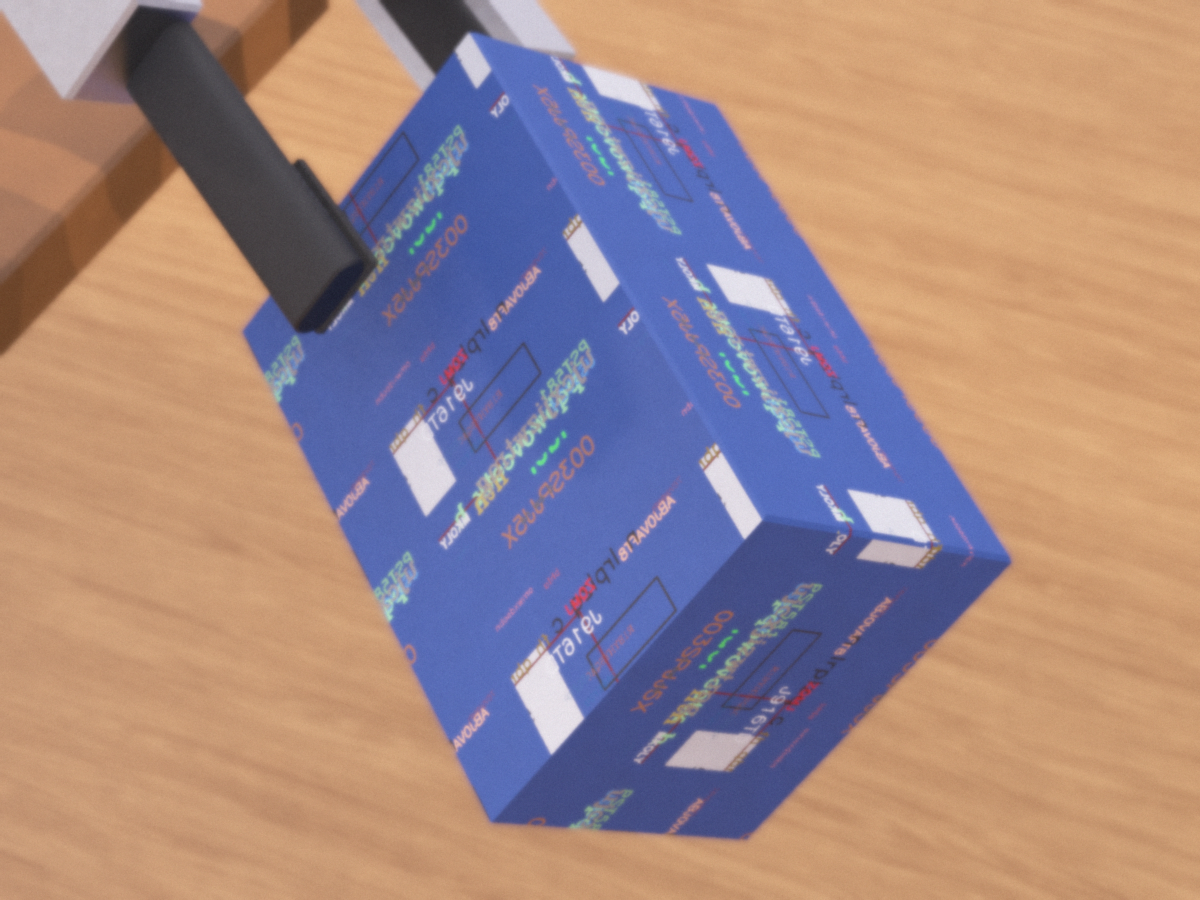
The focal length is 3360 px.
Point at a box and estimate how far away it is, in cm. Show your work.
Pixel: (619, 455)
Opposite edges: (390, 136), (806, 776)
Size in the image = √((806 - 390)² + (776 - 136)²) = 763 px
Physical size ≈ 13.9 cm
Depth = focal length · physical size / size in the image = 3360 · 13.9 / 763 = 61.2 cm
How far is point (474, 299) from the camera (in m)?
0.595
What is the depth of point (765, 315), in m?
0.594
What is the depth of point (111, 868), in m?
1.650
